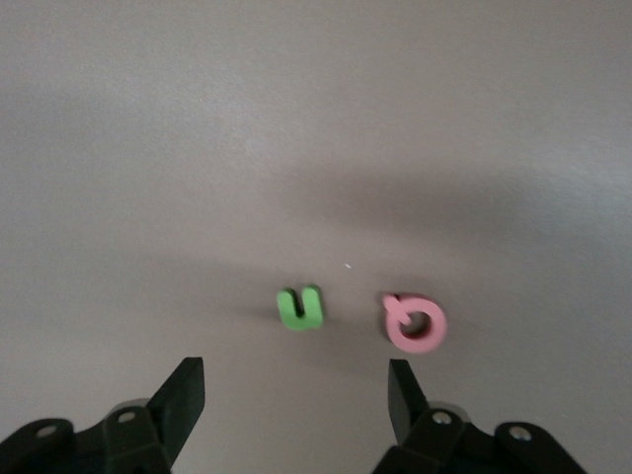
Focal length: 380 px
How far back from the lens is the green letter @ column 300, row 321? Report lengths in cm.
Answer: 21.9 centimetres
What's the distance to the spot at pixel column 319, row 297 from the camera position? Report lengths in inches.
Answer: 8.7 inches
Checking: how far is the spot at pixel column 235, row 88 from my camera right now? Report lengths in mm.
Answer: 202 millimetres
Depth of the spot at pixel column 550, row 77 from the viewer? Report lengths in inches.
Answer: 7.4 inches
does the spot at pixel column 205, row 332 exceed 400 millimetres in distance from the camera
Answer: No
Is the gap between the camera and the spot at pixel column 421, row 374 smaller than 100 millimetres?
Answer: No
